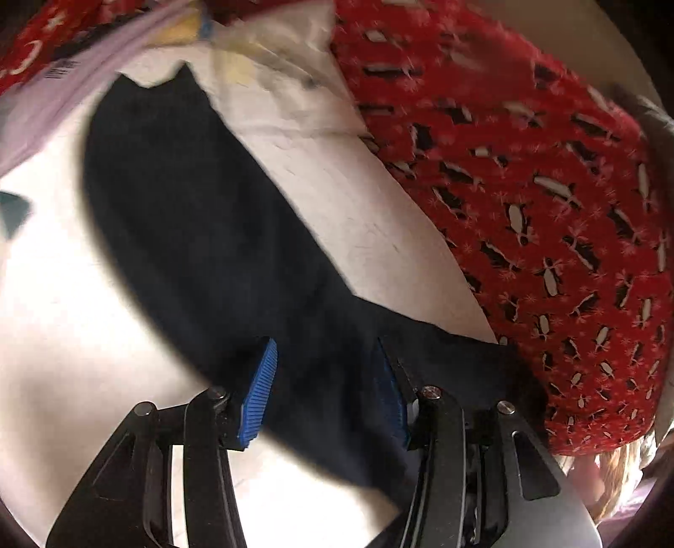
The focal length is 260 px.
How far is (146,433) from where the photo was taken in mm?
51

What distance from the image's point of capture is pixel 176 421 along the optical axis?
0.206ft

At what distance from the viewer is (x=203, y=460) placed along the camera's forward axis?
4.6 centimetres
